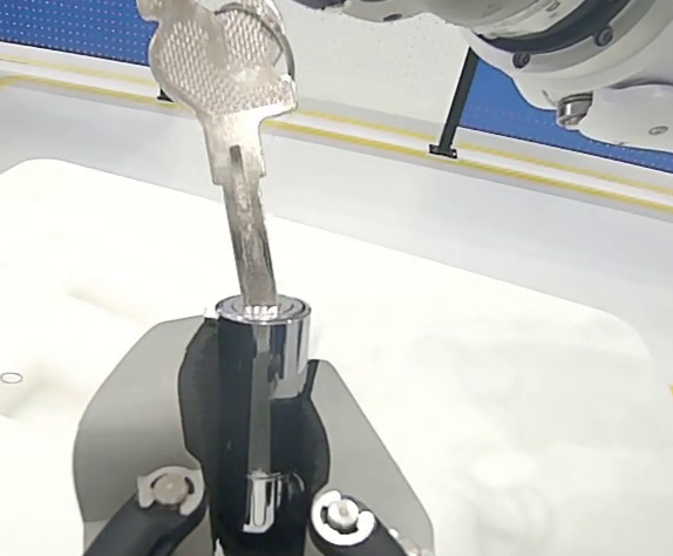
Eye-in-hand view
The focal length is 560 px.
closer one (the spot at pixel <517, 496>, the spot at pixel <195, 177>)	The spot at pixel <517, 496>.
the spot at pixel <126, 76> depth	9.6 feet.
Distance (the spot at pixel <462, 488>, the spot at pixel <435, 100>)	9.2 feet.
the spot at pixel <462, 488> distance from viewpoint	1.0 feet.
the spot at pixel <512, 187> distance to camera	8.9 feet.
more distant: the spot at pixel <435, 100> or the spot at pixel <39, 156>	The spot at pixel <435, 100>.
